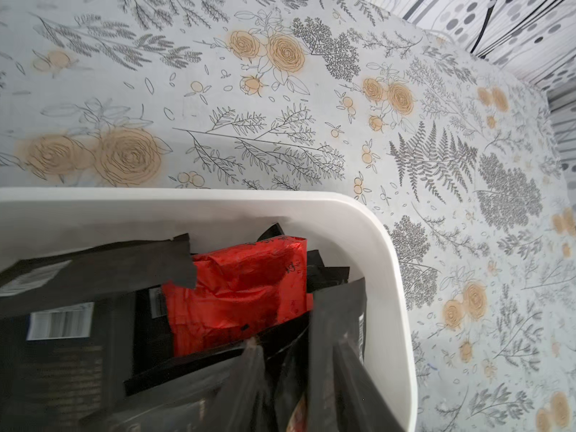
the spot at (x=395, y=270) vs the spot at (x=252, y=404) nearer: the spot at (x=252, y=404)
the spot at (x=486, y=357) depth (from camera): 26.4 cm
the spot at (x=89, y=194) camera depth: 10.7 cm
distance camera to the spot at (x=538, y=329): 30.5 cm
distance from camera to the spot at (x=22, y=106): 15.9 cm
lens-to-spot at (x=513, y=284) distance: 30.2 cm
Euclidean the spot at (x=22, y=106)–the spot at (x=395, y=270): 26.0 cm
